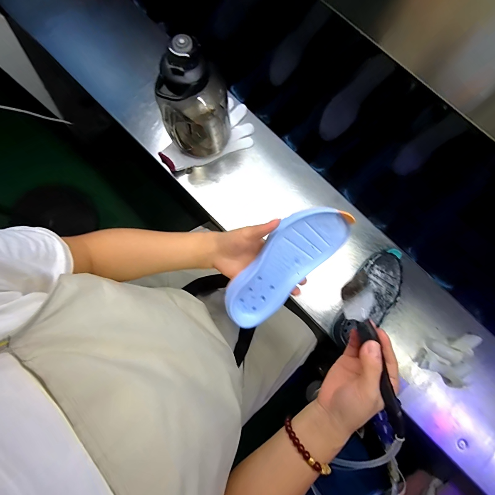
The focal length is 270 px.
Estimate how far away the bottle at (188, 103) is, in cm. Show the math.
Endpoints: (174, 35), (211, 156)
Actual size ≈ 23.3 cm
Size in pixels = √((211 − 174)² + (156 − 35)²) = 127 px
Depth = focal length × actual size ÷ size in pixels = 270 × 23.3 ÷ 127 = 49.5 cm
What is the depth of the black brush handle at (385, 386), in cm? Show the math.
Endpoints: (362, 321), (402, 438)
Actual size ≈ 13.4 cm
Size in pixels = √((402 − 362)² + (438 − 321)²) = 124 px
Depth = focal length × actual size ÷ size in pixels = 270 × 13.4 ÷ 124 = 29.2 cm
